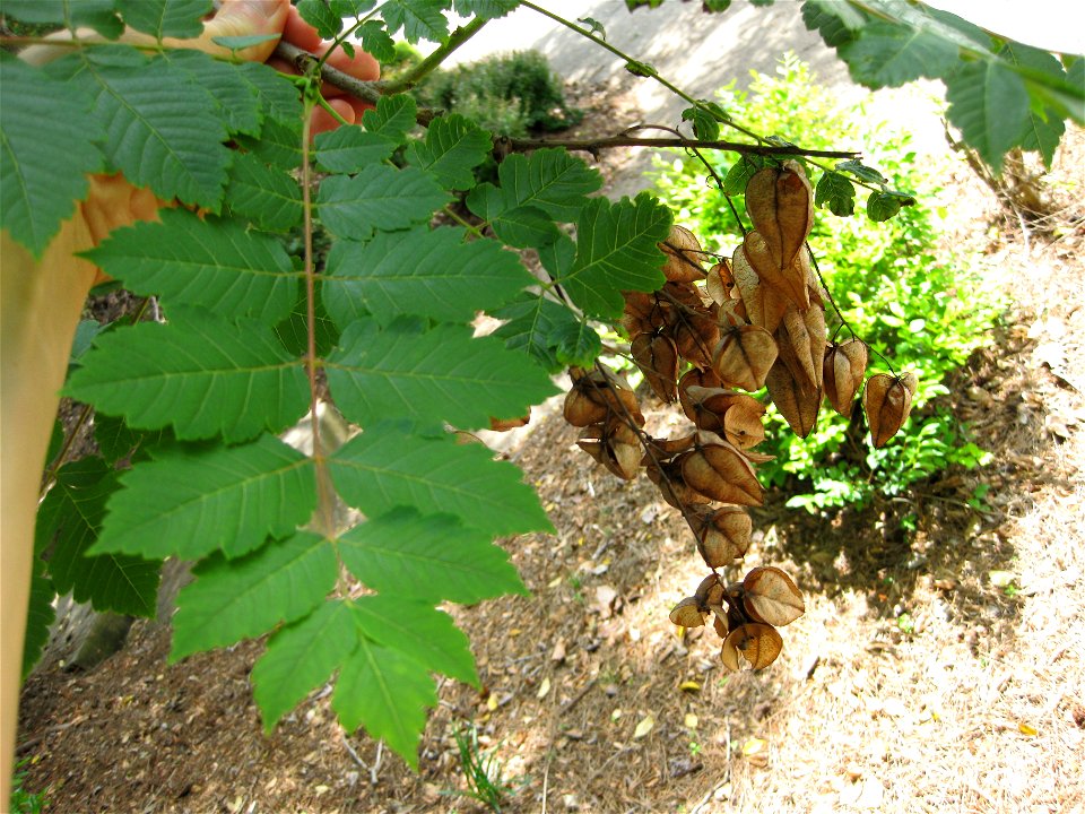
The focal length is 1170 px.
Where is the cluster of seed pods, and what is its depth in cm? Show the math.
Pixel: (714, 391)
Endpoints: (723, 663), (755, 174)
Size in the image = √((755 - 723)² + (663 - 174)²) = 490 px
Real size ≈ 23.3 cm
Depth = focal length × real size / size in the image = 1170 × 23.3 / 490 = 55.6 cm
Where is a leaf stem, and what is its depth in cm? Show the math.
Pixel: (312, 355)
Endpoints: (312, 77), (322, 531)
Size in the image = √((322 - 312)² + (531 - 77)²) = 454 px
Real size ≈ 16.1 cm
Depth = focal length × real size / size in the image = 1170 × 16.1 / 454 = 41.5 cm
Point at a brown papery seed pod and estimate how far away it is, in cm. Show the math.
Pixel: (781, 208)
Endpoints: (775, 167), (787, 265)
Size in the image = √((787 - 775)² + (265 - 167)²) = 99 px
Real size ≈ 4.2 cm
Depth = focal length × real size / size in the image = 1170 × 4.2 / 99 = 49.6 cm
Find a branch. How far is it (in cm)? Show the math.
Pixel: (665, 141)
Endpoints: (495, 141), (858, 155)
Size in the image = √((858 - 495)² + (155 - 141)²) = 363 px
Real size ≈ 16.9 cm
Depth = focal length × real size / size in the image = 1170 × 16.9 / 363 = 54.5 cm
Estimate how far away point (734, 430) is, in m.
0.56
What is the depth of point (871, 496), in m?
1.45
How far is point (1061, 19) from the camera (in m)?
1.36
